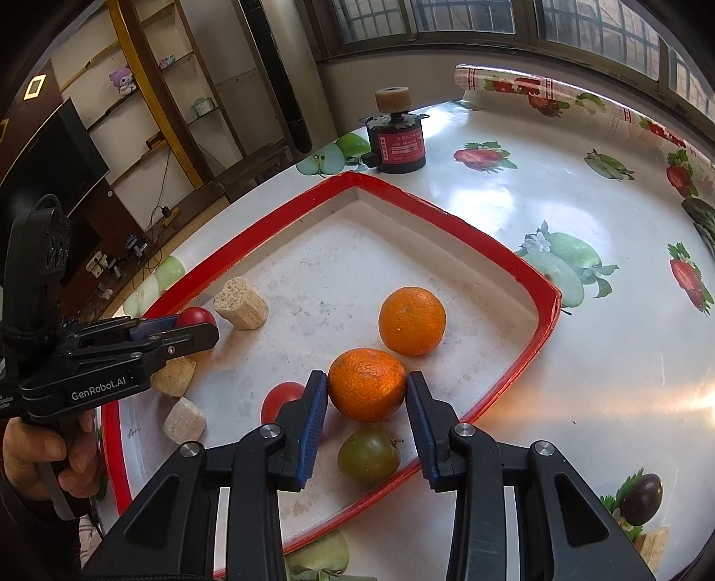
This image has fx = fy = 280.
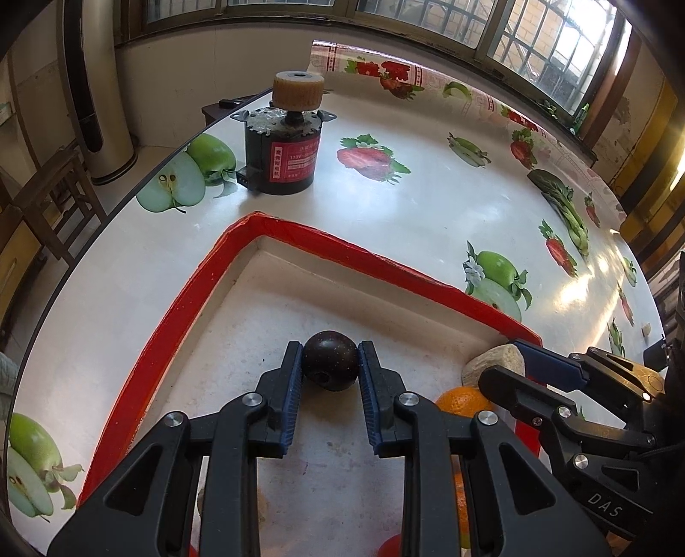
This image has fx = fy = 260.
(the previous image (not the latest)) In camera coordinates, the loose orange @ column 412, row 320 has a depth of 127 millimeters.
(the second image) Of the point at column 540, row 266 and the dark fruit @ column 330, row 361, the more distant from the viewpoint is the point at column 540, row 266.
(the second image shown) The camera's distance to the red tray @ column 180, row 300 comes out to 106 millimeters.
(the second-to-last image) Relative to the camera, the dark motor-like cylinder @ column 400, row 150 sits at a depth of 242 millimeters.
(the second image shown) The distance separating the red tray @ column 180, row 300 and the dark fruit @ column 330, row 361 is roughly 73 millimeters.
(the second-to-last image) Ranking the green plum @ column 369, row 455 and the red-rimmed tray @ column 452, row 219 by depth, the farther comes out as the red-rimmed tray.
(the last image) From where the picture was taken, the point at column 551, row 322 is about 177 millimeters away.
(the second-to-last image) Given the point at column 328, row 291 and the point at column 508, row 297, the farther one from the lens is the point at column 328, row 291.
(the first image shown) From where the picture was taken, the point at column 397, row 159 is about 251 millimeters away.
